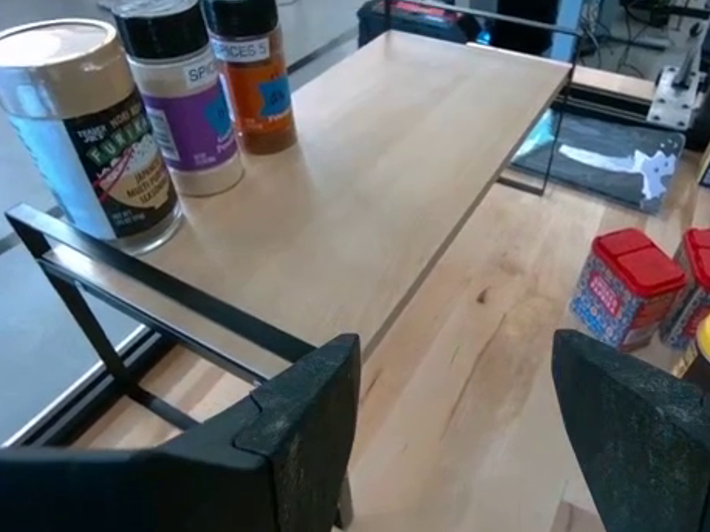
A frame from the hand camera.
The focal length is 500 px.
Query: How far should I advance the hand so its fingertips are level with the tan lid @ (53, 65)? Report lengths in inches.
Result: 5.1 inches along the approach axis.
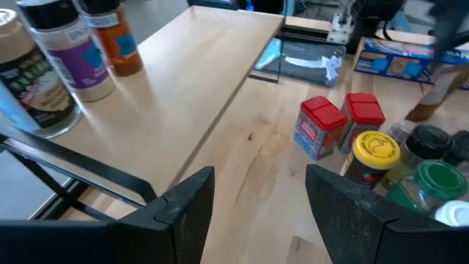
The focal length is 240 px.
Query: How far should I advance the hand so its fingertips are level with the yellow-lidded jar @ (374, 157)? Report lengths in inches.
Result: 5.8 inches along the approach axis.
